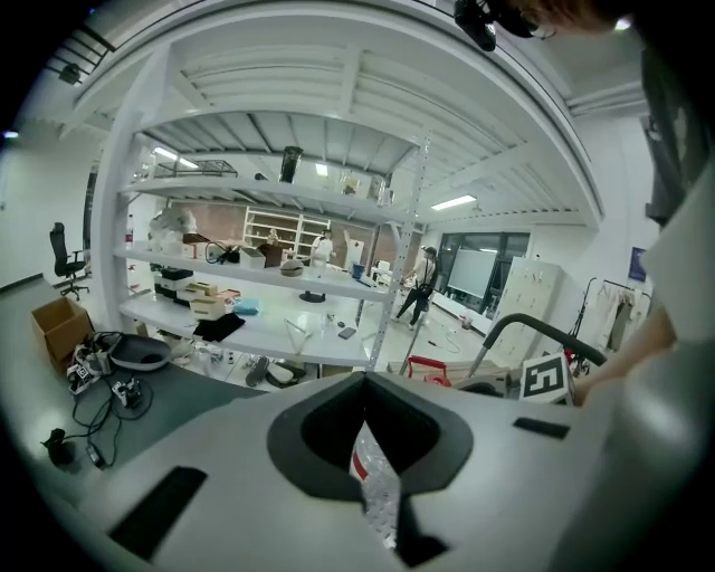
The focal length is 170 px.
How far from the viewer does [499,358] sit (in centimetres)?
249.2

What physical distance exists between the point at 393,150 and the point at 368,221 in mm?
553

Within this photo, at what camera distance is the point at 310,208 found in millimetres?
1212

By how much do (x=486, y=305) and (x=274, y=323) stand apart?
15.393 ft

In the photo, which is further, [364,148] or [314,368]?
[314,368]

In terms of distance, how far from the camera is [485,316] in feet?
11.89

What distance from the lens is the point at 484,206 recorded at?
10.184ft

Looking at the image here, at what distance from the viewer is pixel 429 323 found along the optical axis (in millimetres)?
3629

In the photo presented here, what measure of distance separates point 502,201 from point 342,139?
11.655 feet

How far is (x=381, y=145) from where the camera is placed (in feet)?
2.69

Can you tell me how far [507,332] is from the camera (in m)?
2.46

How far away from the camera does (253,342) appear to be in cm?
85.2

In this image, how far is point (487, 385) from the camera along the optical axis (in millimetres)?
214

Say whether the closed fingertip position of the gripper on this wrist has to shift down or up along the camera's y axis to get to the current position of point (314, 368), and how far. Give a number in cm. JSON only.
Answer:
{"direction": "down", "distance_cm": 60.0}

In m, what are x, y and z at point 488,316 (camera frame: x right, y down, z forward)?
(3.180, 0.708, 3.606)

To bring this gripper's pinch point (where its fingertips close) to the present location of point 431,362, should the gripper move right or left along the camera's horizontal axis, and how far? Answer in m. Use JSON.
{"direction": "right", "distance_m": 0.177}

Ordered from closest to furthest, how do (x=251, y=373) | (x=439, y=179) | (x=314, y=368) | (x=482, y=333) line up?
(x=251, y=373), (x=314, y=368), (x=439, y=179), (x=482, y=333)

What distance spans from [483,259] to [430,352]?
10.825 feet

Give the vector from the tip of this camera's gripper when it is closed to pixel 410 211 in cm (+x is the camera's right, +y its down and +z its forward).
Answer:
(23.9, -43.8, 67.5)

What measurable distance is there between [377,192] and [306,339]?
946mm

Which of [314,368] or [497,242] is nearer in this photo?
[314,368]

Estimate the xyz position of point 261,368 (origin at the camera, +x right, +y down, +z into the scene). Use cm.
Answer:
(-76.0, 61.2, 111.5)

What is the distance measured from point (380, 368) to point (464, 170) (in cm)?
315.1

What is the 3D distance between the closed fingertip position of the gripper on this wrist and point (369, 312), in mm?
3484

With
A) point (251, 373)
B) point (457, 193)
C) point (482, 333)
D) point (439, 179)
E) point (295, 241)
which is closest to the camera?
point (251, 373)

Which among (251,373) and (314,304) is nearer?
(251,373)

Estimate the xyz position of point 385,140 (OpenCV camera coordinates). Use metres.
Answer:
(0.137, -0.822, 0.752)
